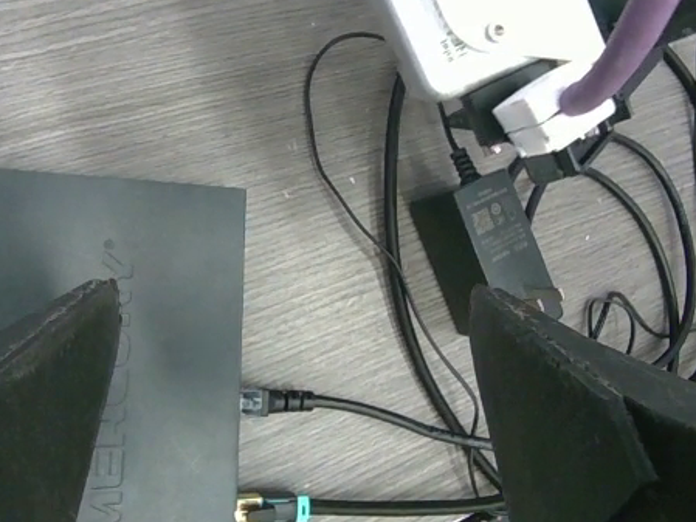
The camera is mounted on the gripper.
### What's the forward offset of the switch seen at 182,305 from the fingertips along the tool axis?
I'd say 0.059 meters.

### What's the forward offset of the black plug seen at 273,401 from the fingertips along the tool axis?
I'd say 0.038 meters.

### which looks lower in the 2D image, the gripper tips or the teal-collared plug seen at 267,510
The teal-collared plug seen at 267,510 is lower in the 2D image.

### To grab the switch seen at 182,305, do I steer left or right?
Confirmed: left.

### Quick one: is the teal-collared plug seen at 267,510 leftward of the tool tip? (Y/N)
Y

